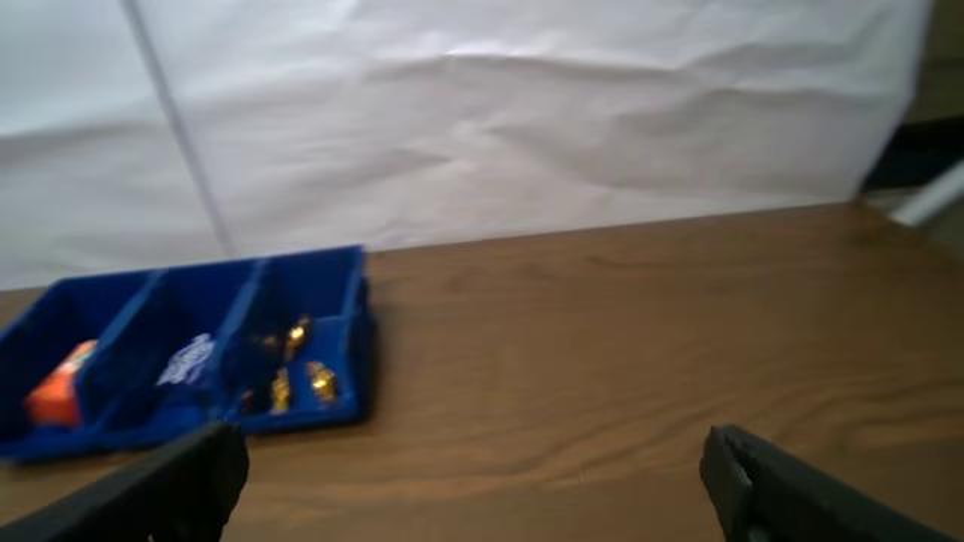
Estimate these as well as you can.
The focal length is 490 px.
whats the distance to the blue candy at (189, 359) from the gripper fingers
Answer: about 43.6 centimeters
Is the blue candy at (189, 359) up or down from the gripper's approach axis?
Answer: down
